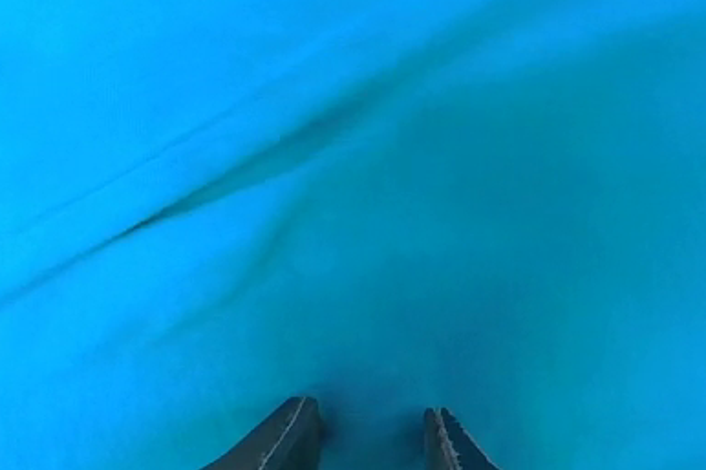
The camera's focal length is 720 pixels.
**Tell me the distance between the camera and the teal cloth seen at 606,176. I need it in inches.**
6

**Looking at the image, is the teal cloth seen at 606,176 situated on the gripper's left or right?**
right

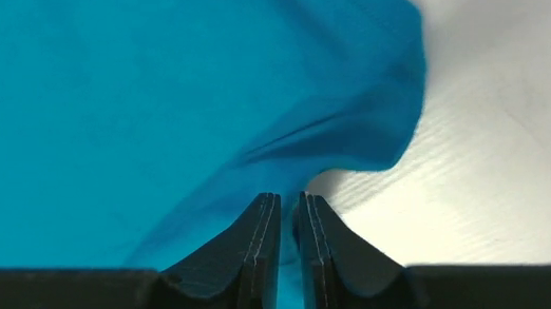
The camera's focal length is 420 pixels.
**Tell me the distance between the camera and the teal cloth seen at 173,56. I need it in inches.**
7

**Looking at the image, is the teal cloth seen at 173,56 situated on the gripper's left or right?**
left

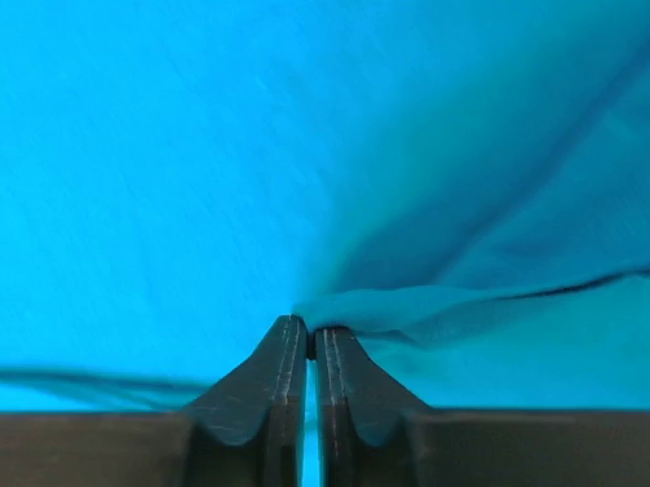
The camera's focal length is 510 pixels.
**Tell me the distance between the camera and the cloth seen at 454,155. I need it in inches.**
6

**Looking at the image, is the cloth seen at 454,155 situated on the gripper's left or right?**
right

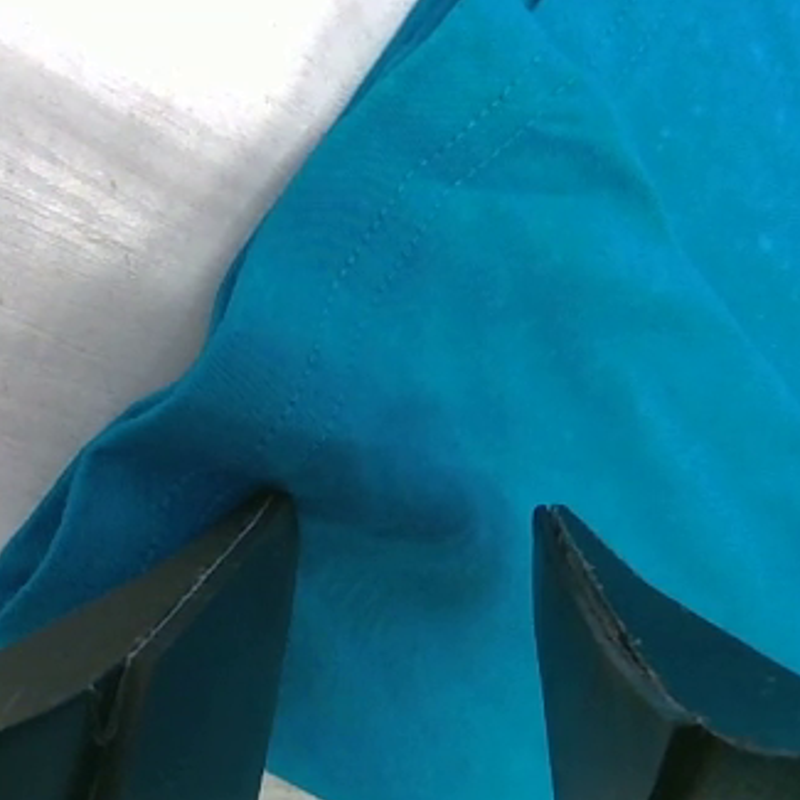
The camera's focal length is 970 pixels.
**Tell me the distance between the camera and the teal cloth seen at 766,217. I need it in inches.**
7

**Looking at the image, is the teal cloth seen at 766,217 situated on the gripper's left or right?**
right

